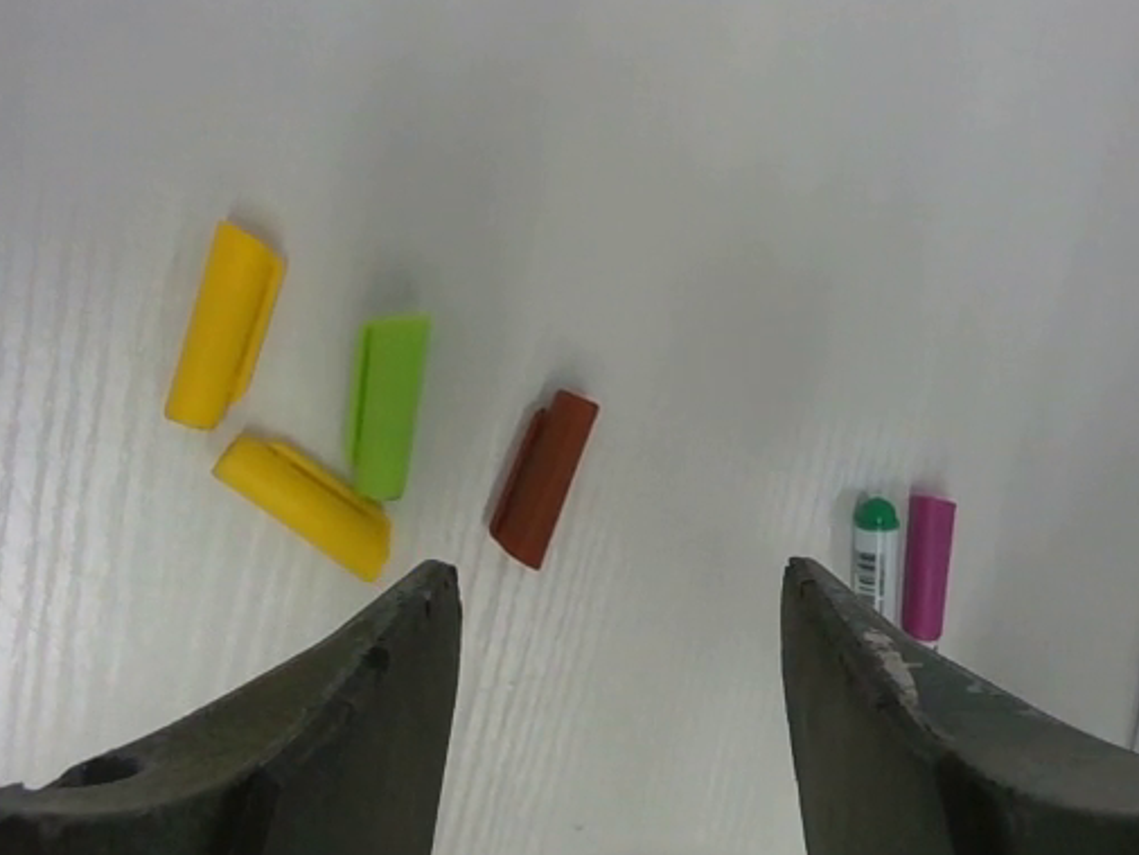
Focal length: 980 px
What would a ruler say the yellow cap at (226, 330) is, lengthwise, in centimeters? Roughly 4.0 cm at its longest.
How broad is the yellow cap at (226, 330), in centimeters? That'd be about 1.4 cm.
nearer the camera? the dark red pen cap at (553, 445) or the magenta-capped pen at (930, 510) The dark red pen cap, by the look of it.
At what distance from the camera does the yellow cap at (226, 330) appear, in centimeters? I'd say 19.9 cm.
